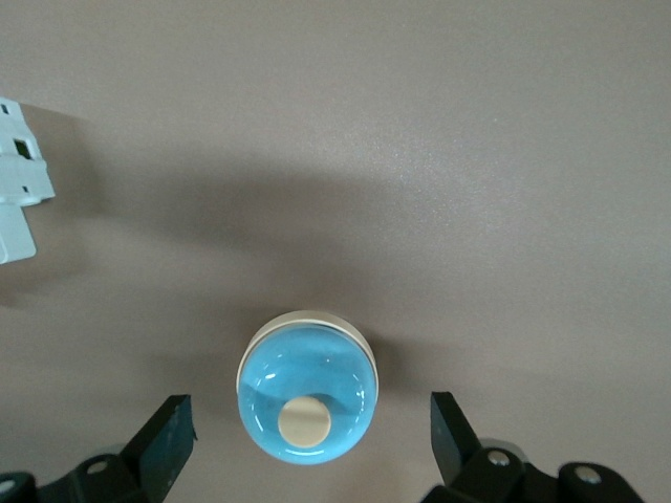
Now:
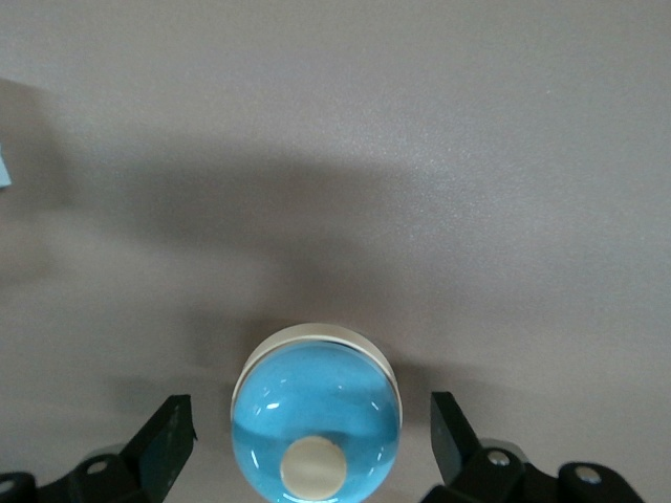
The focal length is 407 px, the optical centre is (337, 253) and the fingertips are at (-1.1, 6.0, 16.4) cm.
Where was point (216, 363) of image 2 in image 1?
[225, 343]
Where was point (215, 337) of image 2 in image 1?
[224, 322]
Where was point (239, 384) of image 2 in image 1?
[244, 359]
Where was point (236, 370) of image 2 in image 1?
[242, 348]
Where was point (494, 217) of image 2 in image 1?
[453, 222]
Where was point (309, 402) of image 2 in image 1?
[300, 372]
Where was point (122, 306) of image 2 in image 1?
[145, 297]
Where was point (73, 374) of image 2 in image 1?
[104, 354]
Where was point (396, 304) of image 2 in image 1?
[374, 294]
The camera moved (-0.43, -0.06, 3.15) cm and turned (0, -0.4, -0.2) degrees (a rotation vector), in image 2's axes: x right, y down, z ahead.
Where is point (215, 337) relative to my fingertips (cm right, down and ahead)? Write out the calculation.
In image 1: (224, 322)
Lens distortion: small
Corrected for the turn = (224, 322) rotated by (0, 0.4, 0.2) degrees = (227, 321)
Shift in y = 321 − 337 = -16 px
Pixels from centre = 321 − 253 = 68 px
Depth = (focal length × move down − pixels from centre × move ahead) ÷ shift = (407 × (-0.06) − 68 × 3.15) ÷ (-16) = (-24.42 − 214.2) ÷ (-16) = -238.62 ÷ (-16) = 14.9 cm
Right of the camera = (x − centre x) × depth ÷ focal length = (215 − 337) × 14.9 ÷ 407 = -4.5 cm
Down from the camera = (y − centre y) × depth ÷ focal length = (337 − 253) × 14.9 ÷ 407 = 3.1 cm
From the fingertips = (right, down, depth) − fingertips = (-4.5, 3.1, 14.9) − (-1.1, 6.0, 16.4) = (-3.4, -2.9, -1.5) cm
If I closed now, would that point be between the fingertips? no
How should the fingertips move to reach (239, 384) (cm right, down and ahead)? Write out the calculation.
In image 1: (244, 359)
Lens distortion: small
Corrected for the turn = (244, 359) rotated by (0, 0.4, 0.2) degrees = (247, 359)
Shift in y = 359 − 384 = -25 px
Pixels from centre = 359 − 253 = 106 px
Depth = (focal length × move down − pixels from centre × move ahead) ÷ shift = (407 × (-0.06) − 106 × 3.15) ÷ (-25) = (-24.42 − 333.9) ÷ (-25) = -358.32 ÷ (-25) = 14.3 cm
Right of the camera = (x − centre x) × depth ÷ focal length = (239 − 337) × 14.3 ÷ 407 = -3.4 cm
Down from the camera = (y − centre y) × depth ÷ focal length = (384 − 253) × 14.3 ÷ 407 = 4.6 cm
From the fingertips = (right, down, depth) − fingertips = (-3.4, 4.6, 14.3) − (-1.1, 6.0, 16.4) = (-2.3, -1.4, -2.1) cm
If I closed now, would that point be between the fingertips? maybe
